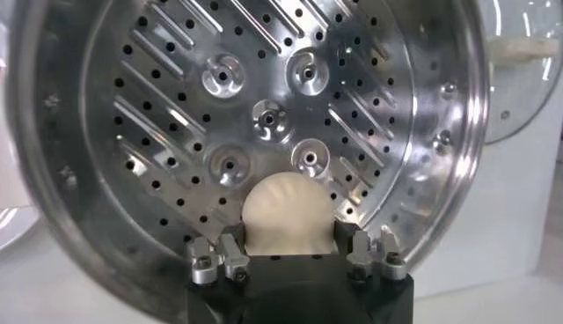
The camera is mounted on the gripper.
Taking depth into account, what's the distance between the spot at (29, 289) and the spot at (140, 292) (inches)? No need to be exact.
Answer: 12 inches
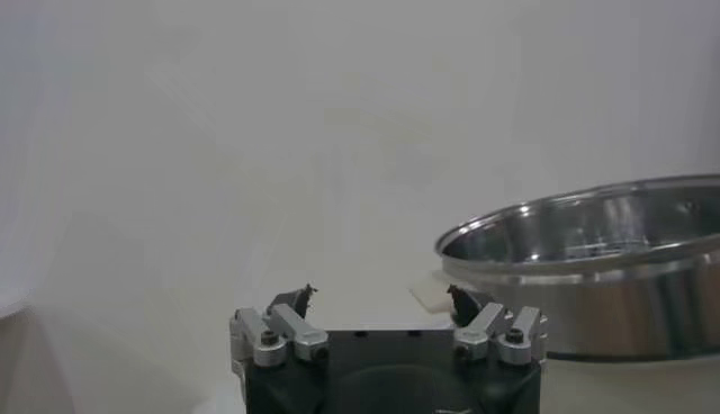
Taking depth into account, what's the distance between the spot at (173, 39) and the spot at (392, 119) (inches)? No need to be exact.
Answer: 15 inches
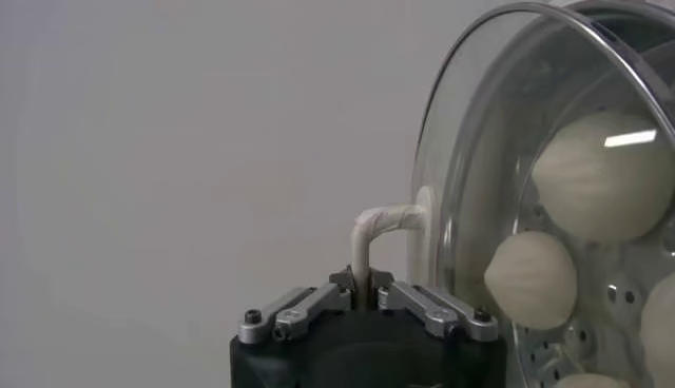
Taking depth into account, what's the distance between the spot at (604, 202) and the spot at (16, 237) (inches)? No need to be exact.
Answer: 28 inches
